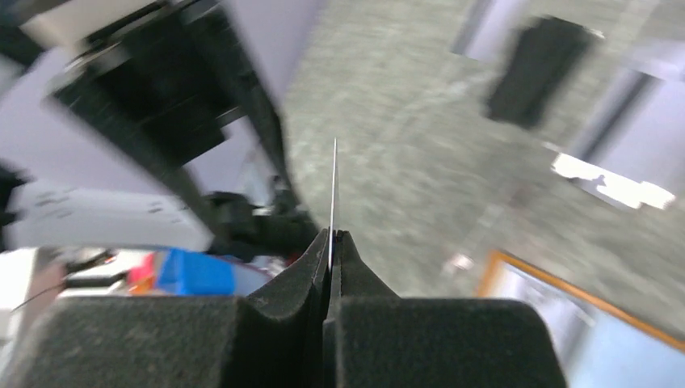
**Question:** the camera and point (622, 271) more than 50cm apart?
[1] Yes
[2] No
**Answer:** 2

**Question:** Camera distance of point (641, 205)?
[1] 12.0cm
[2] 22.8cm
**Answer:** 2

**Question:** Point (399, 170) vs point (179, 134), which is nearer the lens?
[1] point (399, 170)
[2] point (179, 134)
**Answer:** 2

